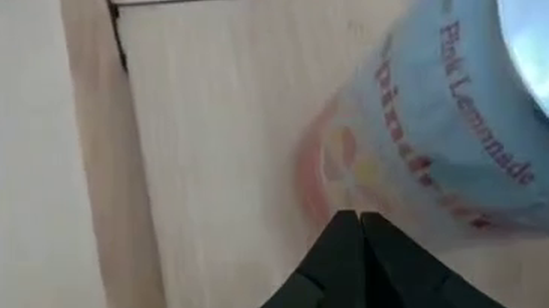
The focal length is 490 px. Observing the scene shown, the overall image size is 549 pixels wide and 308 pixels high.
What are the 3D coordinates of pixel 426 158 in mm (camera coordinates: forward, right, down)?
(111, 35, 1)

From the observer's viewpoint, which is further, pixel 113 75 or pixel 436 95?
pixel 113 75

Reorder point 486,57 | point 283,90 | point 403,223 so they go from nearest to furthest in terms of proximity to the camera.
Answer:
1. point 486,57
2. point 403,223
3. point 283,90

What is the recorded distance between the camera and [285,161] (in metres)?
0.191

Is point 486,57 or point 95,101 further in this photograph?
point 95,101

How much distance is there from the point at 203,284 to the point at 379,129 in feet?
0.288

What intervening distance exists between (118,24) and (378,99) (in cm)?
11.8

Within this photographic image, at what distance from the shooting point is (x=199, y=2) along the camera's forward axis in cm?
20.4

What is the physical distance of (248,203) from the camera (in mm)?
185

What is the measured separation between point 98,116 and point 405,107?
0.528ft

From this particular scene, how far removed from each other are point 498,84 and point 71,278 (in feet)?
0.611

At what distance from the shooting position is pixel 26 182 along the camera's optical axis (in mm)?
217

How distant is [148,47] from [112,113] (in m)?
0.051

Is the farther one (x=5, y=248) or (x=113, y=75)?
(x=113, y=75)

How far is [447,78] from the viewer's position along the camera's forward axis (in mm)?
99

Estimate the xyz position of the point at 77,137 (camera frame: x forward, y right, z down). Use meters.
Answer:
(0.226, -0.088, -0.007)

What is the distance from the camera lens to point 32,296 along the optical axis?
0.205m

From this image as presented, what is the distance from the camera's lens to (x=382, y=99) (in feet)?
0.405

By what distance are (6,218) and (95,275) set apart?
0.143 feet

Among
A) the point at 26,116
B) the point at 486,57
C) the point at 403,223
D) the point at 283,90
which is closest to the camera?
the point at 486,57

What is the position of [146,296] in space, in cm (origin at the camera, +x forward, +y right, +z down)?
(21.2, -5.4, 6.1)

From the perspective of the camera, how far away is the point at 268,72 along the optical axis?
7.89 inches

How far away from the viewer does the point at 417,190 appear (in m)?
0.120
